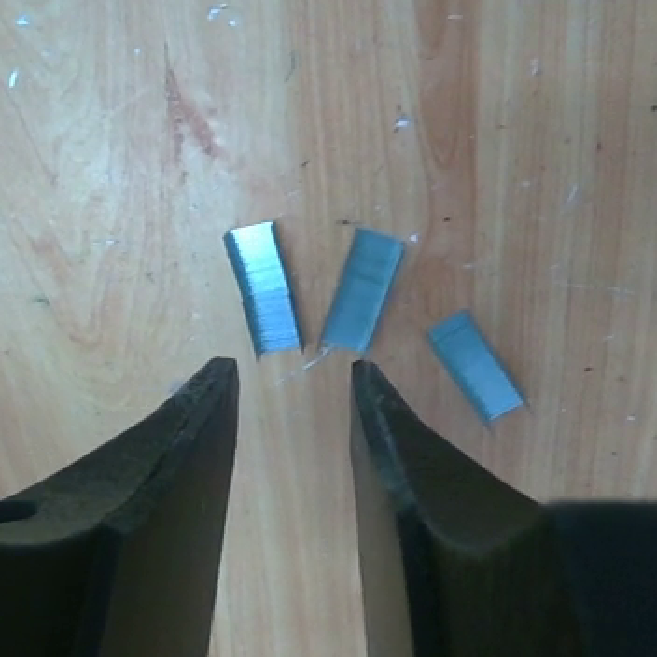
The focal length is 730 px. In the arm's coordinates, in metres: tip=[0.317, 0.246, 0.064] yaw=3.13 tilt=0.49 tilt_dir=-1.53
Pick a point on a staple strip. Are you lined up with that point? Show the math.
Staple strip: pixel (463, 351)
Spot straight below the gripper: (304, 289)
Offset right in the picture ≈ 0.043 m
Offset up in the picture ≈ -0.016 m
Picture right, in the arm's axes = (cos(yaw), sin(yaw)) = (cos(3.13), sin(3.13)) = (-1.000, 0.012)
Picture up, in the arm's axes = (-sin(yaw), cos(yaw)) = (-0.012, -1.000)
Move = offset right × picture right + offset up × picture up = 0.043 × (-1.000, 0.012) + (-0.016) × (-0.012, -1.000) = (-0.043, 0.017) m
Goal = tip + move = (0.317, 0.246) + (-0.043, 0.017) = (0.274, 0.263) m
Length of the move = √((-0.043)² + 0.017²) = 0.046 m
Lined up (within 0.02 m)? 0.046 ≥ 0.02, so no
